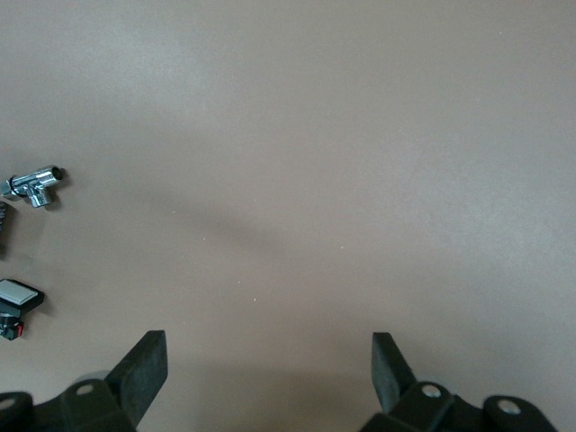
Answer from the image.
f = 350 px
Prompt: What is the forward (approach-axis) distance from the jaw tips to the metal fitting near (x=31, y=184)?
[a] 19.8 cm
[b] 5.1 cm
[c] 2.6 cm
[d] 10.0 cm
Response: a

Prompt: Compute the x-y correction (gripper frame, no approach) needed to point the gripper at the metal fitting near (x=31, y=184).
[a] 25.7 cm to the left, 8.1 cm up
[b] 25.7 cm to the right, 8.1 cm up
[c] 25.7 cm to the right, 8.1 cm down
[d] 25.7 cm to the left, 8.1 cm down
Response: a

